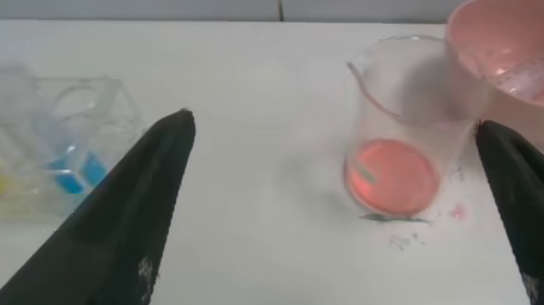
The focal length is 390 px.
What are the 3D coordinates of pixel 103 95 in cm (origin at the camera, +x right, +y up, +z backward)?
(-11.5, 4.0, -27.5)

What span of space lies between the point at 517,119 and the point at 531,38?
13.0cm

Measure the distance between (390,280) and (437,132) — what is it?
10.9 centimetres

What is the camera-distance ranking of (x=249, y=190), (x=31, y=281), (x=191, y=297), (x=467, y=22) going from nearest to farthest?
(x=31, y=281) < (x=191, y=297) < (x=249, y=190) < (x=467, y=22)

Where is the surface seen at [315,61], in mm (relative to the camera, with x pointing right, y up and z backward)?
(46, 93, -396)

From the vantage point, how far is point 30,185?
296mm

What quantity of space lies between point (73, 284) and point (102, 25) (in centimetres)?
44.9

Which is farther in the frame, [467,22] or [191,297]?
[467,22]

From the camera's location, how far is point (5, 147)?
0.28 meters

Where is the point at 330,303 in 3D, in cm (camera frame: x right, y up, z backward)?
(3.8, -9.7, -24.9)

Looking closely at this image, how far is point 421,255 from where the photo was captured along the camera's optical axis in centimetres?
26.3

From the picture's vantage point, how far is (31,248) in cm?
28.9

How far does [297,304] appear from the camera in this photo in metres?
0.25

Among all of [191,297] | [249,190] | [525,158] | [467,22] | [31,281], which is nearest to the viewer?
[31,281]

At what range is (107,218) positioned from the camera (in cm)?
8.3

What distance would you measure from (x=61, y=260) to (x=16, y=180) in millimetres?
254

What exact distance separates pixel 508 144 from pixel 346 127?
0.792 ft

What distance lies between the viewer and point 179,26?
0.45 meters

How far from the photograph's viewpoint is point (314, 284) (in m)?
0.26

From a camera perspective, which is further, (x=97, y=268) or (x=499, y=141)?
(x=499, y=141)

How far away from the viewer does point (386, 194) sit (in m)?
0.27

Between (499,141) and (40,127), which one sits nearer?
(499,141)
